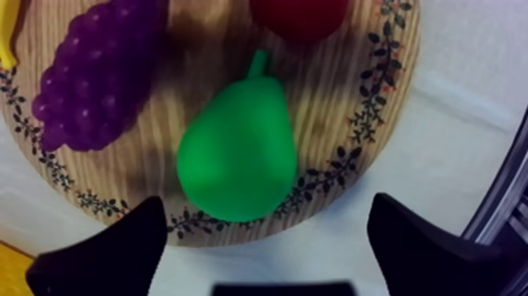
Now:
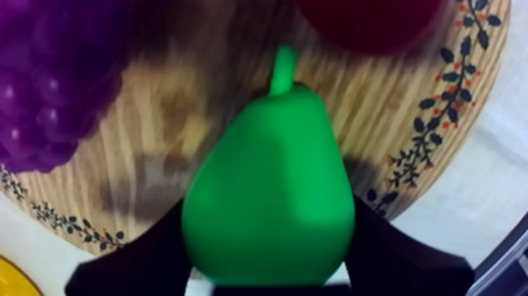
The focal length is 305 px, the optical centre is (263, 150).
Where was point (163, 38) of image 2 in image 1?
[181, 53]
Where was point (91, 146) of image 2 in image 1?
[130, 137]
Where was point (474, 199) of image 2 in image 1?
[438, 155]
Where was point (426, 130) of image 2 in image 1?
[370, 94]
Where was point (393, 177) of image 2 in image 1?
[354, 135]
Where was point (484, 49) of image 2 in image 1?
[402, 28]
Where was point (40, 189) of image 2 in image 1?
[86, 178]
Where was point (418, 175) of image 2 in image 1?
[374, 131]
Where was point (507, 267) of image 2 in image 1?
[499, 229]
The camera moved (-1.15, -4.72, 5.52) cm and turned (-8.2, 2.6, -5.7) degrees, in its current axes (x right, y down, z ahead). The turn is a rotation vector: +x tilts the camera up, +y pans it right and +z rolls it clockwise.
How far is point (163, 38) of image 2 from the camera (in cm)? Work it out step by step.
Match in image 1: (181, 53)
Lens distortion: too large to triangulate
Depth by eye ≈ 11.8 cm
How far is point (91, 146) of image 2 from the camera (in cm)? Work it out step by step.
Match in image 1: (130, 137)
Lens distortion: too large to triangulate
Depth by eye ≈ 14.5 cm
